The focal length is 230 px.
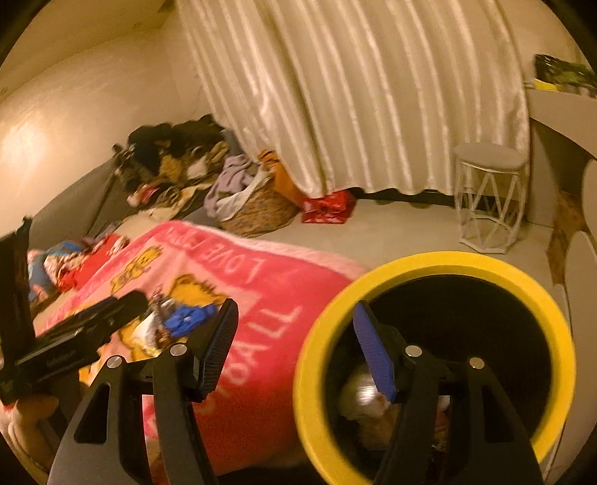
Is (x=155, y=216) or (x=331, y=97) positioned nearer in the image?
(x=331, y=97)

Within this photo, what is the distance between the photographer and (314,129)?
4.302 feet

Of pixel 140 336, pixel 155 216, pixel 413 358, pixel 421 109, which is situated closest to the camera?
pixel 413 358

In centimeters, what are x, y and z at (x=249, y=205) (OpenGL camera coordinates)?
(-30.8, 23.6, -144.3)

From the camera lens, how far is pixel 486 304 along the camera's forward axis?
0.643 feet

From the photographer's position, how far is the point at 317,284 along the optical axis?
11.87 inches

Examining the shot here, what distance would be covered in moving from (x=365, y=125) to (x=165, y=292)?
124.0 centimetres

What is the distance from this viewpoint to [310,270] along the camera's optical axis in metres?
0.329

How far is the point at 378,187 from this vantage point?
4.443 ft

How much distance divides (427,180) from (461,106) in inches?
18.80

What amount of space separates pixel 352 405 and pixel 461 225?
41.99 inches

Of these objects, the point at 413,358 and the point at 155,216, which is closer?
the point at 413,358

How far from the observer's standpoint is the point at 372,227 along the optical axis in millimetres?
1279

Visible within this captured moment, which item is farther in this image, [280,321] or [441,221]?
[441,221]

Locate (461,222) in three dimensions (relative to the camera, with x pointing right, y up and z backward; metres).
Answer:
(0.863, 0.110, -1.007)

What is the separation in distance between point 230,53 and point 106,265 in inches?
63.29

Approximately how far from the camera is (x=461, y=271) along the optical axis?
0.705ft

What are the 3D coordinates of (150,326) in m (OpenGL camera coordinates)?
(-0.215, -0.122, -0.273)

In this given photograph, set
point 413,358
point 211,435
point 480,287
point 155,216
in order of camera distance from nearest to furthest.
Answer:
point 413,358 < point 211,435 < point 480,287 < point 155,216

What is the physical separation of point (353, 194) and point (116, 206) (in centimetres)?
205.7

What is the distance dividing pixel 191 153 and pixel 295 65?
1003 millimetres

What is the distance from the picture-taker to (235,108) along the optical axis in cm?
159.0

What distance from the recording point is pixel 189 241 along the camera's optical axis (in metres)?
0.488
